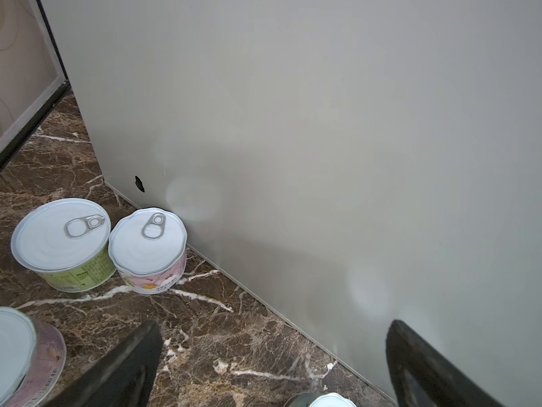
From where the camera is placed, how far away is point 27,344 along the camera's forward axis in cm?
17.7

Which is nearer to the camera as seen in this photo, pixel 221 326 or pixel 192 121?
pixel 192 121

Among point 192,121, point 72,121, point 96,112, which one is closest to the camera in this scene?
point 192,121

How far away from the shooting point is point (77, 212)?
240mm

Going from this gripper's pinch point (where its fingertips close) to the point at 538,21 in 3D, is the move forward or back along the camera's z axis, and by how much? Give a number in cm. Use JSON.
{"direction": "back", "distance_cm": 2.6}

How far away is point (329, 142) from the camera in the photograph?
0.123 meters

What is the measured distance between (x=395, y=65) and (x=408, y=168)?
0.147ft

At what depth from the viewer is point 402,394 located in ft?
0.274

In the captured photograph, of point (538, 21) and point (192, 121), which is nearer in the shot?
point (538, 21)

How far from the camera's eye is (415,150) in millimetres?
105

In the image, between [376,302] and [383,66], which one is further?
[376,302]

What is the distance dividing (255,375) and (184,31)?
1.005 ft

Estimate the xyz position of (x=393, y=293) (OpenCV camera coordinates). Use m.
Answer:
(0.091, 0.063, 0.168)

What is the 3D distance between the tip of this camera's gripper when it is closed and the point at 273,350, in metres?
0.221

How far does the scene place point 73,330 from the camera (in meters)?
0.236

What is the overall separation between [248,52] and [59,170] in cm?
35.1

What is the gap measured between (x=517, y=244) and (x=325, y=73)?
0.388 feet

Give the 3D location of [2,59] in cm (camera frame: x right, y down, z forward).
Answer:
(-40.3, -20.3, 34.7)

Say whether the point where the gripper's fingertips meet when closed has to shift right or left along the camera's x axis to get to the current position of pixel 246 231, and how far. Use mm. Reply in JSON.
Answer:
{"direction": "left", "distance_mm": 23}

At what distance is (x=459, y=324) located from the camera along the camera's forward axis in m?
0.154

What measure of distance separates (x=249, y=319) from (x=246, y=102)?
250mm

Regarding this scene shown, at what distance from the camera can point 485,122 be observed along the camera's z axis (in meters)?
0.087

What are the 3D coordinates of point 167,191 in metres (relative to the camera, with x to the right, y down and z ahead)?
(-0.112, -0.012, 0.249)

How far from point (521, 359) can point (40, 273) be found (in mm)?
380

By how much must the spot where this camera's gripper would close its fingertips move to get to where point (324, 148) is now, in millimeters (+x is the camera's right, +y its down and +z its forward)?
(30, -80, 33)

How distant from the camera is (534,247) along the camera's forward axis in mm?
103

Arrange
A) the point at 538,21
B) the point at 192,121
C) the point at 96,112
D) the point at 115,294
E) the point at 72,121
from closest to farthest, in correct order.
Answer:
1. the point at 538,21
2. the point at 192,121
3. the point at 96,112
4. the point at 115,294
5. the point at 72,121
